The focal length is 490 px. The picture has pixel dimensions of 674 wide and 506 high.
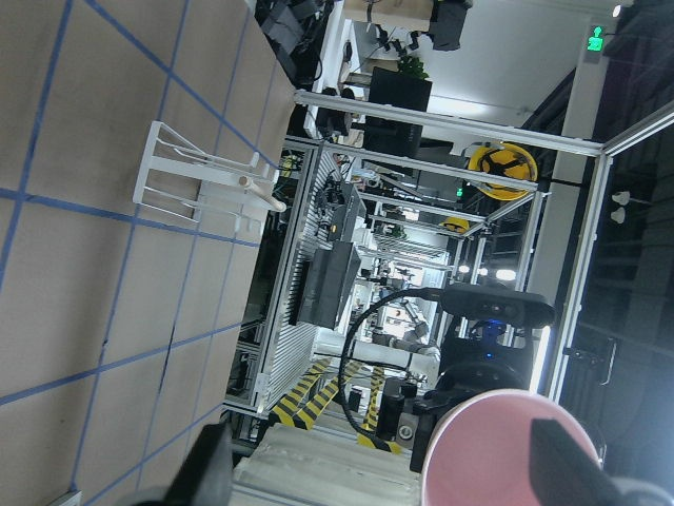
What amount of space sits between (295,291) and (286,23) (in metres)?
1.202

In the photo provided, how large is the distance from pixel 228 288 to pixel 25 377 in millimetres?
677

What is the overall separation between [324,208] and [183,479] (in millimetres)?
2183

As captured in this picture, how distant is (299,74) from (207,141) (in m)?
0.589

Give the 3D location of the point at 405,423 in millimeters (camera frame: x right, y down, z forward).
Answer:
(40, 101, 295)

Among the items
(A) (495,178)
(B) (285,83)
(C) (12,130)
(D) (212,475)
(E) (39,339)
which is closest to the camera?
(D) (212,475)

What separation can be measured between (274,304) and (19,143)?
1.540 metres

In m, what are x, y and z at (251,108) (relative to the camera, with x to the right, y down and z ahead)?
(-0.210, -0.348, 1.156)

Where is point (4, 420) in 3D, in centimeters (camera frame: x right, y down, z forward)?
(-40.0, 19.7, 58.0)

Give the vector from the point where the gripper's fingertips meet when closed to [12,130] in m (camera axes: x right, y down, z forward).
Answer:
(-0.351, -0.186, 0.342)

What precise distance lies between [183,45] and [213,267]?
0.504 metres

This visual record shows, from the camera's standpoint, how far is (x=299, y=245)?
2067mm

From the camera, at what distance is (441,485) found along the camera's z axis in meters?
0.242

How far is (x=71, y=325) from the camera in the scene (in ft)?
2.192

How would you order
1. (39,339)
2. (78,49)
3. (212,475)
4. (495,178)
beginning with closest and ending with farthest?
(212,475) → (78,49) → (39,339) → (495,178)

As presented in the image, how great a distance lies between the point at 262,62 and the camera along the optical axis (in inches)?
45.66

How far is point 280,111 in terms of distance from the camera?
1.378 metres

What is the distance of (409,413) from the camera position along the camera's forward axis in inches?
11.82

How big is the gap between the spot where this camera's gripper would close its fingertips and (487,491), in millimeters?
124

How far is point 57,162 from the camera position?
0.577m

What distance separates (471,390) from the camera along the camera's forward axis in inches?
14.02

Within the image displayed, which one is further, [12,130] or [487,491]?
[12,130]

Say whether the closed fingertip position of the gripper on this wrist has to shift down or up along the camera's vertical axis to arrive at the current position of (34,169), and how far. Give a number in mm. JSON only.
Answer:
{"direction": "up", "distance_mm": 153}

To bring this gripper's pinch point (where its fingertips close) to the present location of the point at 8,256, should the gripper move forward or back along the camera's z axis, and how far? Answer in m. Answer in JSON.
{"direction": "forward", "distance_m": 0.374}

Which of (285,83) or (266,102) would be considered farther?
(285,83)

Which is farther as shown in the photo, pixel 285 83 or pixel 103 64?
pixel 285 83

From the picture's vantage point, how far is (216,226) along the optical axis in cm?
110.3
